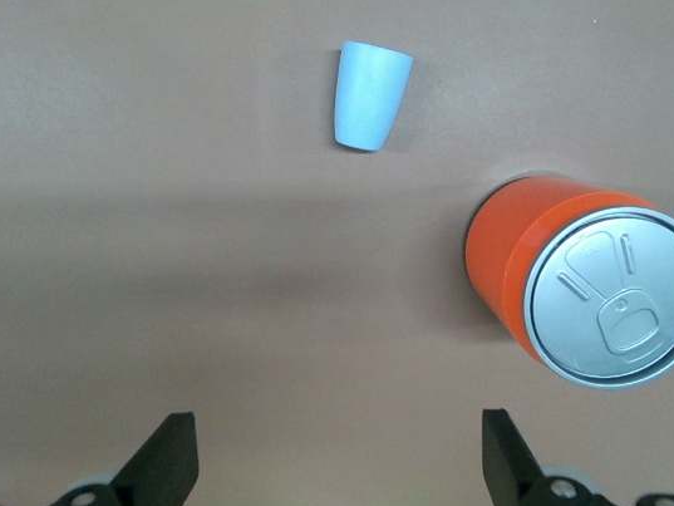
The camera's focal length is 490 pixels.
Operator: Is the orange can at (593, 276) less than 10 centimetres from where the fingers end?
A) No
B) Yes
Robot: A
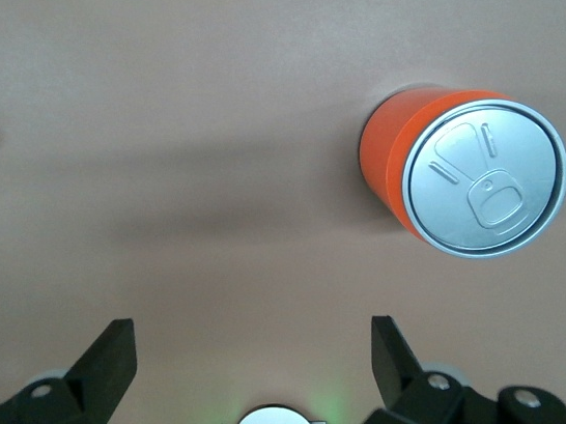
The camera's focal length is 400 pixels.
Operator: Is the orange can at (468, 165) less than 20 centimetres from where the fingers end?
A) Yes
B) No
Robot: B
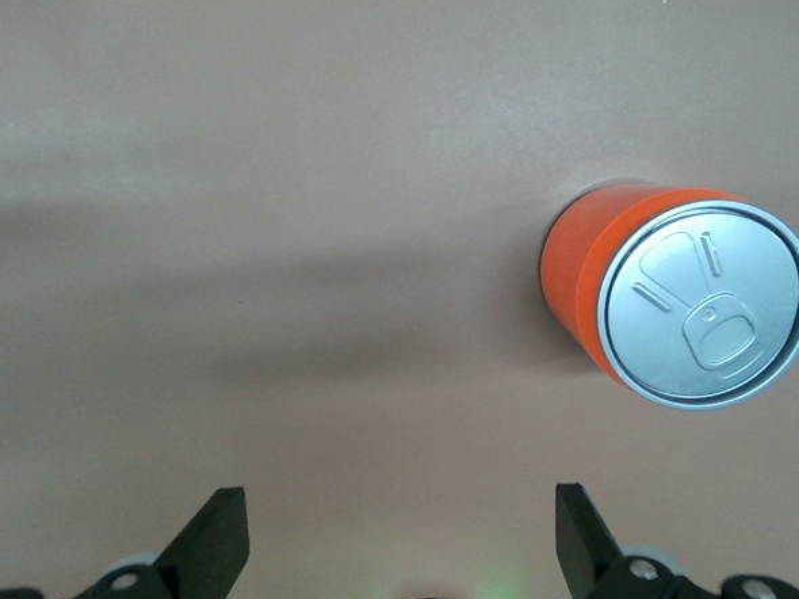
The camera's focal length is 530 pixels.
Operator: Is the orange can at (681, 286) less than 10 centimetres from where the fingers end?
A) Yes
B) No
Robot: B
